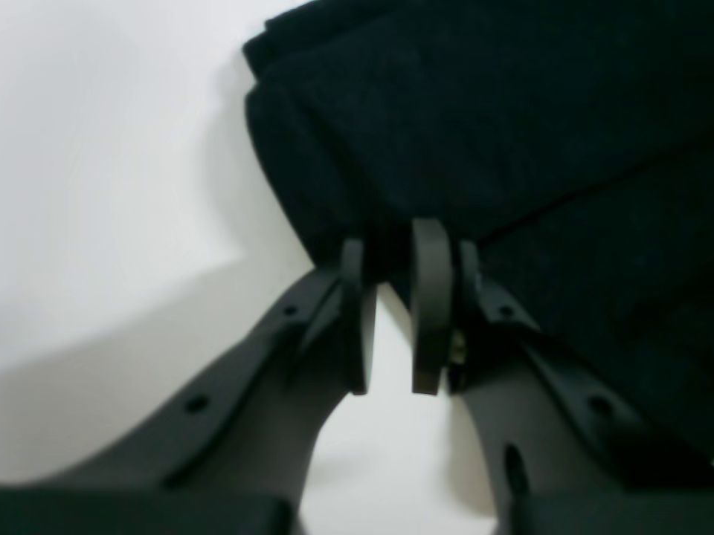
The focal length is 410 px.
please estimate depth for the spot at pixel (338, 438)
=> ~15.0 centimeters
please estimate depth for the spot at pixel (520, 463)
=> ~7.3 centimeters
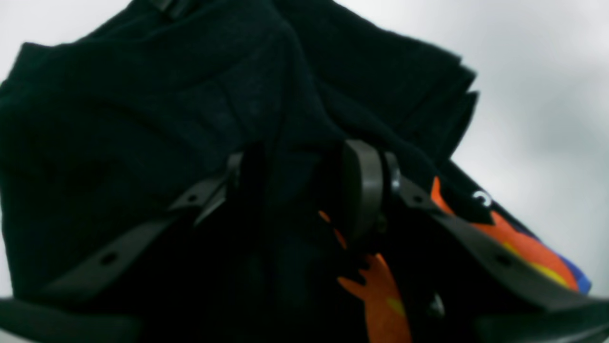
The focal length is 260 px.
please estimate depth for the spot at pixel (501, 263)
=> ~5.8 centimeters
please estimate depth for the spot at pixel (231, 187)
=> ~8.8 centimeters
